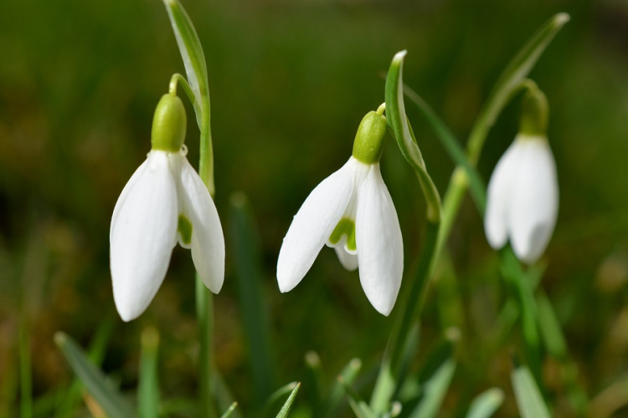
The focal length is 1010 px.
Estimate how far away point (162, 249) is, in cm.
11.5
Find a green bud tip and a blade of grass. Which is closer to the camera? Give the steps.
Green bud tip: pixel (168, 124), depth ≈ 11.9 cm
Blade of grass: pixel (251, 293), depth ≈ 16.9 cm
Compare the depths: 11.9 < 16.9
Closer to the camera: green bud tip
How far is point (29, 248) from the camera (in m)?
0.226
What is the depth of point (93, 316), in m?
0.214
